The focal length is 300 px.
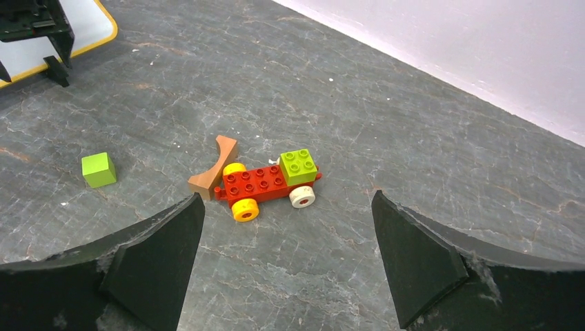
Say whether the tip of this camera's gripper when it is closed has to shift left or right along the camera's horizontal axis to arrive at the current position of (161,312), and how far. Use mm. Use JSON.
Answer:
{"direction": "left", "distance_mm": 43}

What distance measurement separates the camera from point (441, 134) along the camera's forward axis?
17.34 inches

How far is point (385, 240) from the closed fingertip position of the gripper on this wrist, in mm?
50

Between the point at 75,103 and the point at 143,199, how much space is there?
19.3 centimetres

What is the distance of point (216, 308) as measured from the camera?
265mm

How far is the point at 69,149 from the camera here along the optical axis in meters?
0.35

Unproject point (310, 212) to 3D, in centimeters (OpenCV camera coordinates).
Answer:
(2.1, 5.2, 33.5)

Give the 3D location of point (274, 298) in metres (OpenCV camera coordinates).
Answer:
(-0.015, 0.123, 0.275)

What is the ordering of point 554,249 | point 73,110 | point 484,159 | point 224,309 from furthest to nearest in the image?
point 484,159
point 73,110
point 554,249
point 224,309

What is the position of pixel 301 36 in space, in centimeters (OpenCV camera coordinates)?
(1.9, -24.7, 56.5)

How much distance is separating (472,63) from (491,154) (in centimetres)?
18.0

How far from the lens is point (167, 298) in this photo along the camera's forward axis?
0.11m

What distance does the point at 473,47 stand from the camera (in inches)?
19.43

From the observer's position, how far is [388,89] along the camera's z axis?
1.615 ft

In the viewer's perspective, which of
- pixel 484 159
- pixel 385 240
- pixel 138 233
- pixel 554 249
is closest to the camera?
pixel 138 233

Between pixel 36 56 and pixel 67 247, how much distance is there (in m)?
0.28

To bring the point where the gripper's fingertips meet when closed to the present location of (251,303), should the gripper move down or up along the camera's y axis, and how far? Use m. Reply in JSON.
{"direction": "down", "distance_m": 0.108}

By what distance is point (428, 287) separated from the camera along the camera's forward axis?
0.09m

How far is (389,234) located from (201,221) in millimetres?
88

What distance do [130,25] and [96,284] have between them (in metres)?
0.59

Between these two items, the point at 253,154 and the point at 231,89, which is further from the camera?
the point at 231,89

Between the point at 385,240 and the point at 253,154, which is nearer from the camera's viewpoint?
the point at 385,240

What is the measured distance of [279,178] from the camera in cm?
32.1

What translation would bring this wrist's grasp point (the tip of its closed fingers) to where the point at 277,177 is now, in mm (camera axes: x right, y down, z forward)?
(-13, -5, 171)

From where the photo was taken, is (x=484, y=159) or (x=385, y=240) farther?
(x=484, y=159)

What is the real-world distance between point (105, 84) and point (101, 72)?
30mm

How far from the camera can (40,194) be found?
1.023 feet
